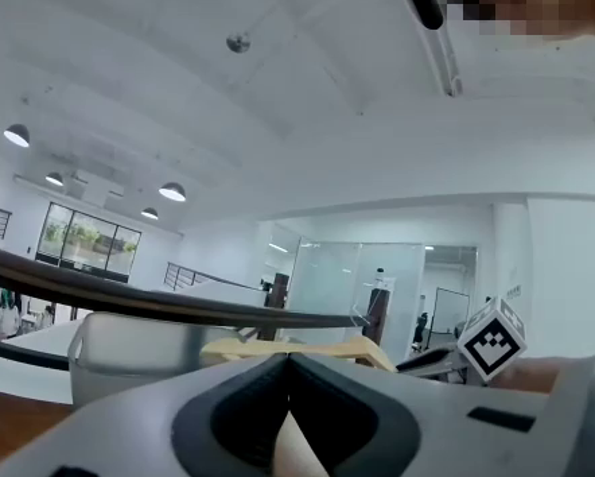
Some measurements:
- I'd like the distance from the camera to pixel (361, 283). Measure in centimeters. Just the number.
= 396.3
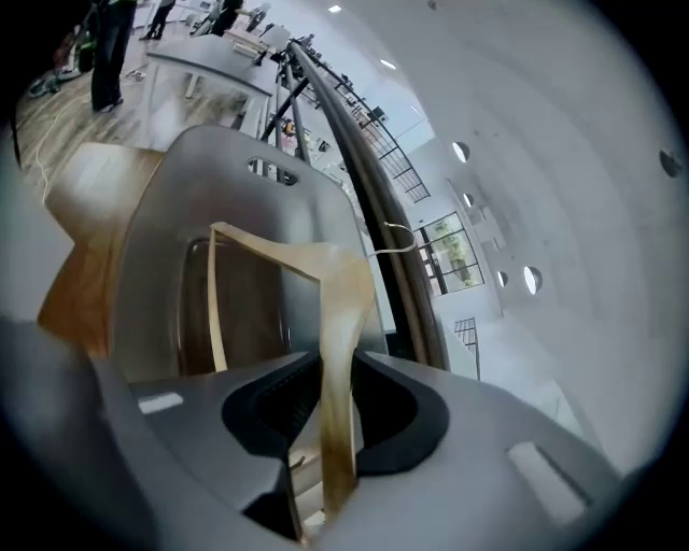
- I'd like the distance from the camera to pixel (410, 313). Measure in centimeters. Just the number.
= 26.9
